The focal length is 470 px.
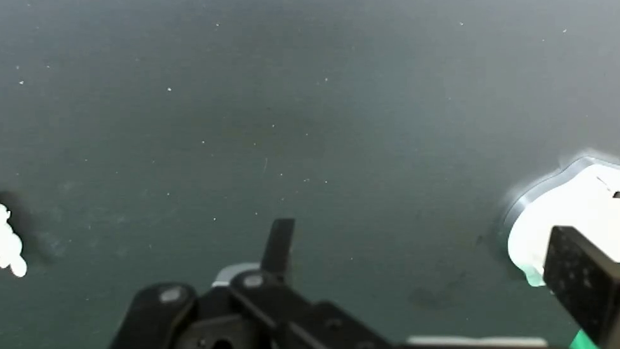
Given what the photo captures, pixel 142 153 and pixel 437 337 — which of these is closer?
pixel 142 153

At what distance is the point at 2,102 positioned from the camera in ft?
1.41

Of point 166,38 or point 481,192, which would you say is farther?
point 481,192

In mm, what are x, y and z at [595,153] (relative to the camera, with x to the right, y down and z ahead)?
(347, -26, 549)

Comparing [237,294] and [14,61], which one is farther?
[14,61]

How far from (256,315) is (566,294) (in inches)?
4.00

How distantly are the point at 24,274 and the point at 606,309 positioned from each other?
57.0cm

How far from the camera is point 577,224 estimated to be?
572 millimetres

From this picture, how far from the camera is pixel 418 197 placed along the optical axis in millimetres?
549

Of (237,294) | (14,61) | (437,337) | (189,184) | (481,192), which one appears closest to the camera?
(237,294)

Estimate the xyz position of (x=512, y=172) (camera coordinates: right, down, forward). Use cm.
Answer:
(24.3, -0.2, 54.8)

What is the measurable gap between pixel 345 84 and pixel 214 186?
0.576 ft

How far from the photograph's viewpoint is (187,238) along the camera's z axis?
0.53 meters

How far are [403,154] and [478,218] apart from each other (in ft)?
0.49

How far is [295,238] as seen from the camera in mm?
555

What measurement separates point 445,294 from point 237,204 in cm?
33.0

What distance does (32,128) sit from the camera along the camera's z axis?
44.4cm

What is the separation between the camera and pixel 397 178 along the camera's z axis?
530 millimetres

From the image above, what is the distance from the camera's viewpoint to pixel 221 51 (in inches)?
16.97

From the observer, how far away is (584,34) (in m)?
0.47

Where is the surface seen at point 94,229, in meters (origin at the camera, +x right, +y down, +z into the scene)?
(-0.229, 0.059, 0.511)

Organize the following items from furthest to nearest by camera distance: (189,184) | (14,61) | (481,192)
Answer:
(481,192) > (189,184) > (14,61)

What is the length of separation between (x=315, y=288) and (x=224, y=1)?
1.196 feet
